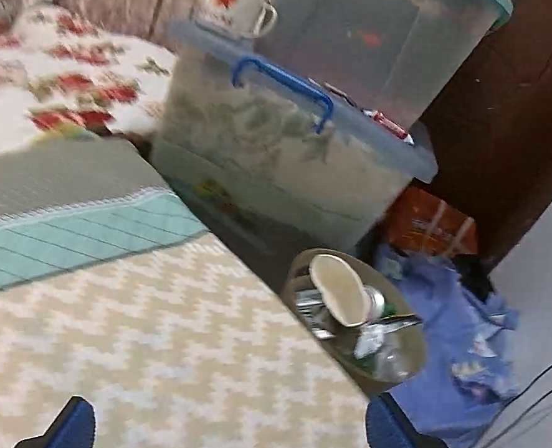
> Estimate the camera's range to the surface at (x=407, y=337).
The depth is 478 mm.
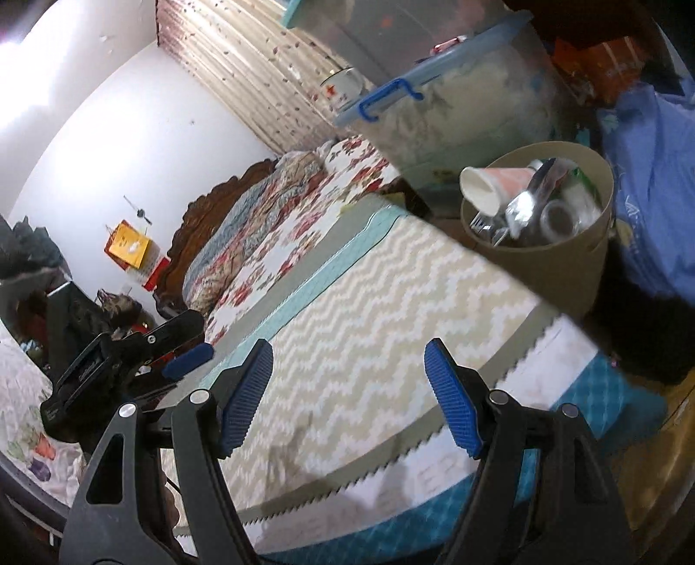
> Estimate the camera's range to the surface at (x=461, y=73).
The depth is 295 mm.
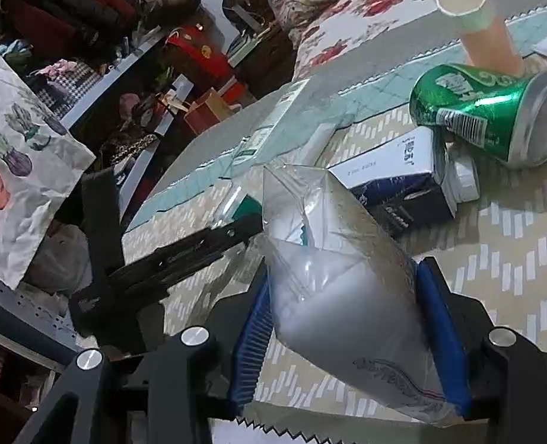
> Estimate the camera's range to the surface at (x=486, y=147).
The depth is 163 mm.
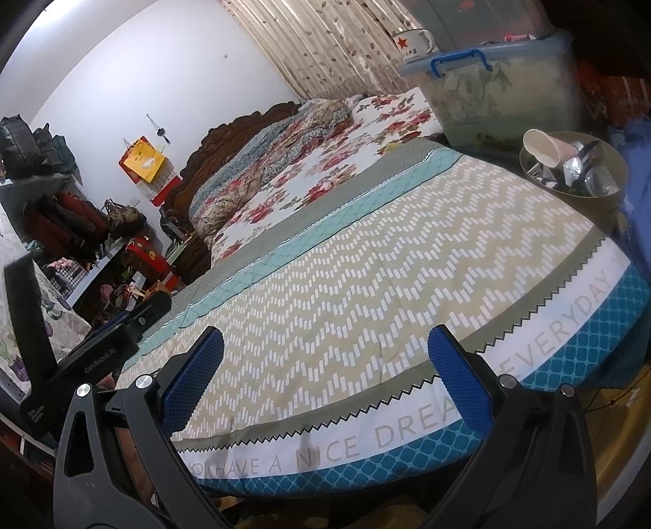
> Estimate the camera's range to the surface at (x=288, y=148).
The depth is 1559 mm.
